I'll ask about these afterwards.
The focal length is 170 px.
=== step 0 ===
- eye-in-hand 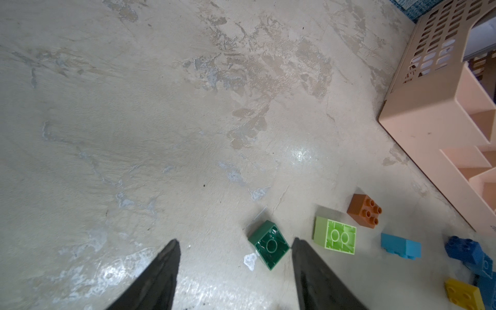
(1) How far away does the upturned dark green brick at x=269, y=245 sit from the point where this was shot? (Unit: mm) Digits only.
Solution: 186
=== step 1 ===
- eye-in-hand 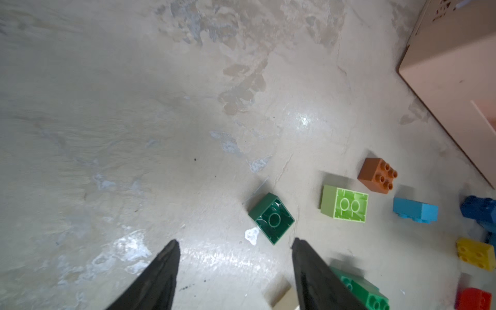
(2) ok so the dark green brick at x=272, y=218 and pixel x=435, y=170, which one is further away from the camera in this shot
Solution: pixel x=435, y=170
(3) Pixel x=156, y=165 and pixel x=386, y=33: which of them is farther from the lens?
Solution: pixel x=386, y=33
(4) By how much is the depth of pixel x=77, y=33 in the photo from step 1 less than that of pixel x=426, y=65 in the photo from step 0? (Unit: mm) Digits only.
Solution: 137
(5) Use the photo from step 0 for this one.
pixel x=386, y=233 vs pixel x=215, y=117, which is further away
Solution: pixel x=386, y=233
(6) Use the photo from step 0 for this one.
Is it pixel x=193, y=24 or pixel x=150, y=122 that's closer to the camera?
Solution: pixel x=150, y=122
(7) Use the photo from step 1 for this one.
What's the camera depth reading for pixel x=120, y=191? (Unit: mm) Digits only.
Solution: 144
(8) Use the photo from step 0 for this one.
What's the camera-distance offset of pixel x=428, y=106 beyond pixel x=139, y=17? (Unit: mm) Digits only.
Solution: 40
